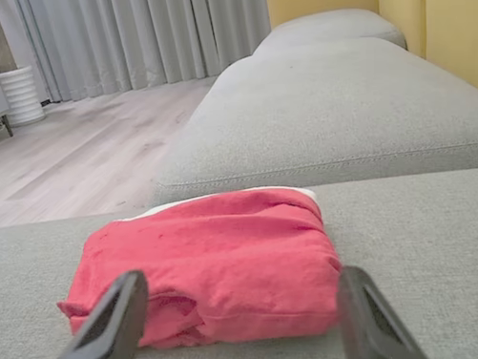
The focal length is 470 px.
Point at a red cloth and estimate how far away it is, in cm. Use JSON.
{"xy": [232, 252], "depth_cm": 26.1}
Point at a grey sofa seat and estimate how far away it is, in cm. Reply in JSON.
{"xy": [338, 111], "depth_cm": 72.6}
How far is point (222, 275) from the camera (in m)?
0.234
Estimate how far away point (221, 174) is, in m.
0.667
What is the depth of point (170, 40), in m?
3.610
